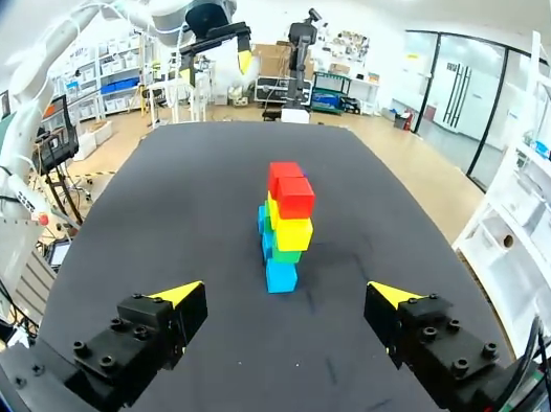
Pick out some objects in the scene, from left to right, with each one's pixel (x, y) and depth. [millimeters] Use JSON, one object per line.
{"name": "blue cube", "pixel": [267, 236], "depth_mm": 268}
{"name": "cardboard box", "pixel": [273, 59], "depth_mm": 3008}
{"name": "red cube", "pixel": [278, 170], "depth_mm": 230}
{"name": "green cube", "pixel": [279, 256], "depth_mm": 232}
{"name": "blue cube", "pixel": [281, 277], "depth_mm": 235}
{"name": "yellow cube", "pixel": [291, 235], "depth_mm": 210}
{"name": "red cube", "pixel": [295, 196], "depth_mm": 200}
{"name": "cardboard box", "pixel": [340, 69], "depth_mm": 3765}

